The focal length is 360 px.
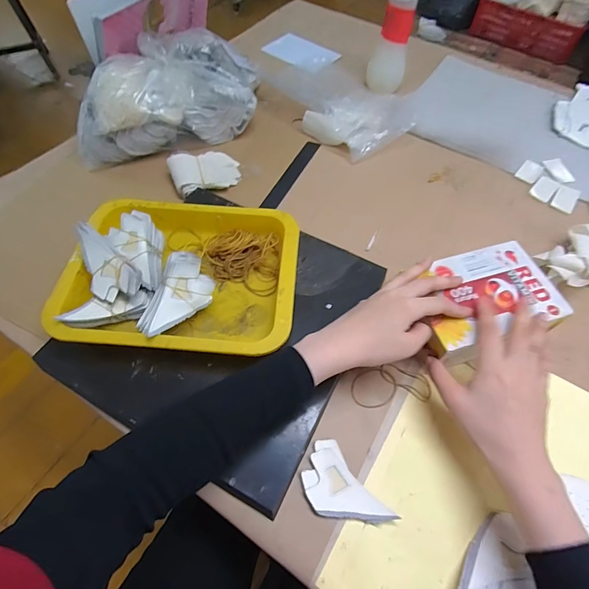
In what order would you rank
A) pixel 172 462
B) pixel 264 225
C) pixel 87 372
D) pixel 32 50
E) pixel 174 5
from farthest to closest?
pixel 32 50, pixel 174 5, pixel 264 225, pixel 87 372, pixel 172 462

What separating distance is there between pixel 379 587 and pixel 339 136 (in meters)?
0.579

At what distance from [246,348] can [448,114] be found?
0.573 metres

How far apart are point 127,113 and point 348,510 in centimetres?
57.4

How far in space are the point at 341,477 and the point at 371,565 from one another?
0.074 metres

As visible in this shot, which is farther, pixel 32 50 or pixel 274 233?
pixel 32 50

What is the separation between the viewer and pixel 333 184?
0.572 m

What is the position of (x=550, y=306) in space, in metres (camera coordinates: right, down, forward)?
(0.276, 0.013, 0.393)

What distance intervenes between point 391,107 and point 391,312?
1.456 feet

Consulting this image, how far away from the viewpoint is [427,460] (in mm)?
370

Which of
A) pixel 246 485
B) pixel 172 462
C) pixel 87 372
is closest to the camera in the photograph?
pixel 172 462

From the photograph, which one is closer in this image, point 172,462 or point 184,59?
point 172,462

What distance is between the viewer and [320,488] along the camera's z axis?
0.350 m

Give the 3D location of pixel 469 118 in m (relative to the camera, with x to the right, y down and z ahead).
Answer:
(0.315, -0.317, 0.653)

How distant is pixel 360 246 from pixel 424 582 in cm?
37.4

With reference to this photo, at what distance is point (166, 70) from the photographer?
1.745 ft

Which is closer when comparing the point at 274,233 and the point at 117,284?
the point at 117,284

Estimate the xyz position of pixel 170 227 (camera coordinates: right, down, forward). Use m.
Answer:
(-0.162, -0.088, 0.478)

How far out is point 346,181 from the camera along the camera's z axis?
574 mm

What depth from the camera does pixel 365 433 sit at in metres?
0.385

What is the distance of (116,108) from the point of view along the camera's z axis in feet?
1.689

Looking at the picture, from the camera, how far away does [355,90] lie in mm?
693

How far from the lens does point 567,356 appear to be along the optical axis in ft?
1.397
